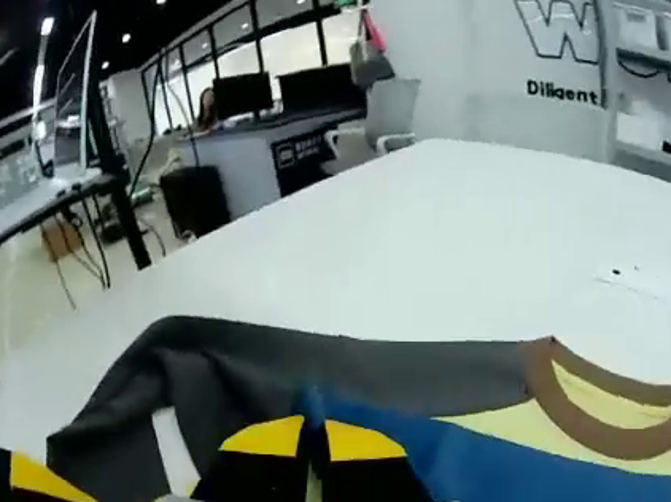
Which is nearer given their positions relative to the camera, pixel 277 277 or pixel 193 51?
pixel 277 277

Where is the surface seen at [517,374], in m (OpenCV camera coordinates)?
(0.113, 0.073, 0.174)

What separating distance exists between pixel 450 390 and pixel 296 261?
21.6 cm

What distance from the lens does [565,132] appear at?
0.76m

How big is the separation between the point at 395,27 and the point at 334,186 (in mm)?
2198

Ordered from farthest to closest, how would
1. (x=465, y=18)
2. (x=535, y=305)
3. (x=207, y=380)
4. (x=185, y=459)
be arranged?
(x=465, y=18), (x=535, y=305), (x=207, y=380), (x=185, y=459)

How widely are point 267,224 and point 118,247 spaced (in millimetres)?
3123

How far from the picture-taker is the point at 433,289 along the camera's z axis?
0.28m

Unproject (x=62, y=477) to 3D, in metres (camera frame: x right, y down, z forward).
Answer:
(-0.164, 0.138, 0.117)

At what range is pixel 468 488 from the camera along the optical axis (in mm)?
117

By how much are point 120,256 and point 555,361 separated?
3.22m

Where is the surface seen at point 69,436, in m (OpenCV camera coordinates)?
(-0.169, 0.119, 0.140)

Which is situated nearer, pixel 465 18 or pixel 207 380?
pixel 207 380

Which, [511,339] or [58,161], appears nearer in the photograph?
[511,339]

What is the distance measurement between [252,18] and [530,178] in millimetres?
4412

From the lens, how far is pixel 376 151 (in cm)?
216.9

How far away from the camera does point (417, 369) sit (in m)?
0.19

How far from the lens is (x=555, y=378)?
6.37 inches

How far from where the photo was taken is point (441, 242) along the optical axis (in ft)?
1.14

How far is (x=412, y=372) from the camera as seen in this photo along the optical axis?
7.54 inches

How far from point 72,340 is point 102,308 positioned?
0.06 metres

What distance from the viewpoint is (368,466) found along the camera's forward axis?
2.89 inches

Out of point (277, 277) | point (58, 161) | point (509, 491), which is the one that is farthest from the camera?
point (58, 161)
